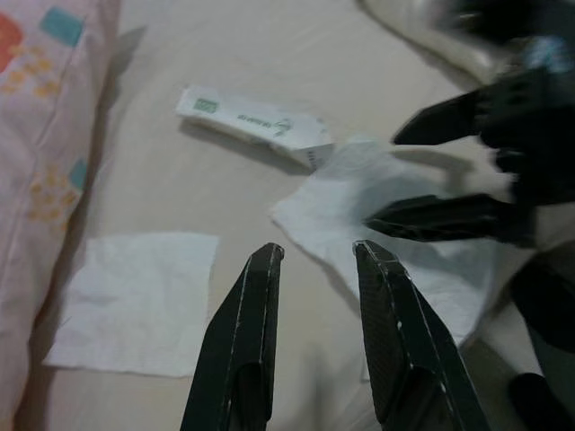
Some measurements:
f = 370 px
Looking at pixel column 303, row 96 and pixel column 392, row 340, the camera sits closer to pixel column 392, row 340.
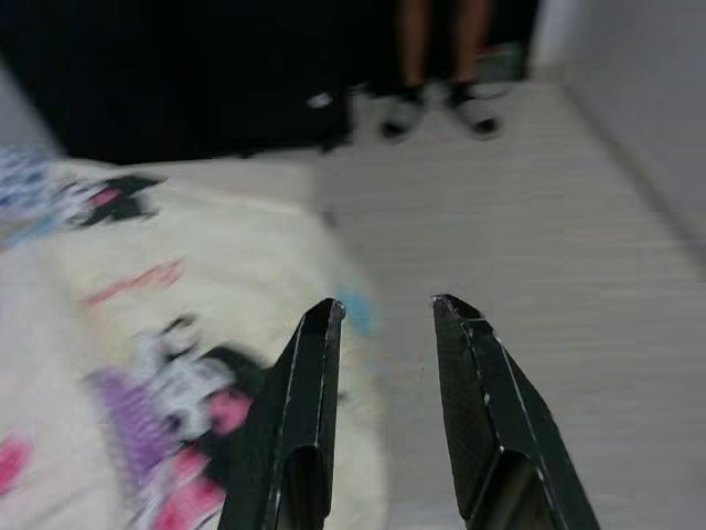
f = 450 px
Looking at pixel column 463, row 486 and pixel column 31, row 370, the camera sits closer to pixel column 463, row 486.
